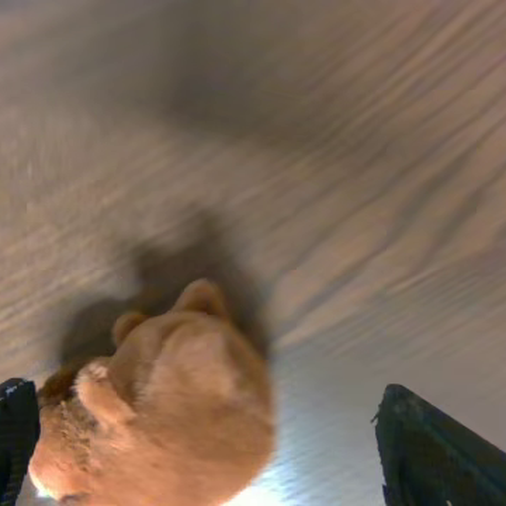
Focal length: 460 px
Determine the axial distance between the fingertips and the brown plush toy. [centimeters] Roughly is fine. Use a full sentence.
The fingertips would draw level with the brown plush toy after a forward move of 6 cm.

in gripper-cam coordinates, is the brown plush toy an up move or a down move? Use a full sentence.
To aim directly at the brown plush toy, the end effector must shift, in its own camera frame, down.

Does the brown plush toy lie left or right of the jaws? Use a full sentence.
With respect to the fingers, the brown plush toy is located on the left.

